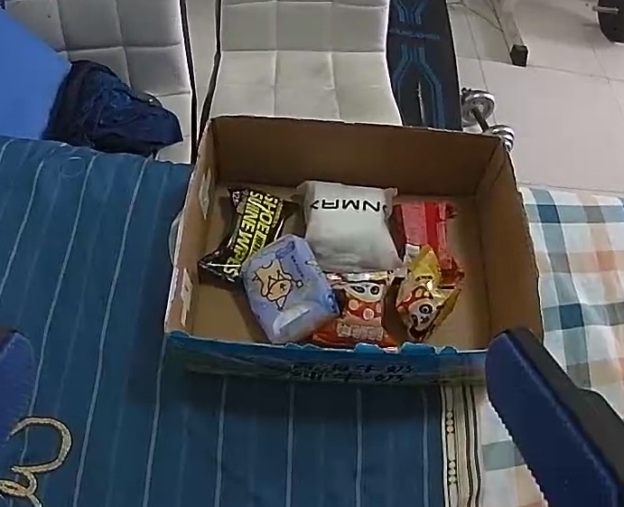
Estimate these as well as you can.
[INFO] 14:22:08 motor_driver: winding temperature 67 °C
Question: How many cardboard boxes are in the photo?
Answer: Just one.

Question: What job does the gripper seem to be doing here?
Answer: Packing or unpacking small packages.

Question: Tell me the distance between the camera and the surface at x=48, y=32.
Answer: roughly 100.1 cm

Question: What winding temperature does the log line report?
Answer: The log line reports a winding temperature of 67 °C.

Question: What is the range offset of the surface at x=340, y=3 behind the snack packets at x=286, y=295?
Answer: roughly 61.4 cm

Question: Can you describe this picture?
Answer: An open cardboard box holding several small packaged items sits on a blue striped cloth, with pale padded seats and a dumbbell in the background.

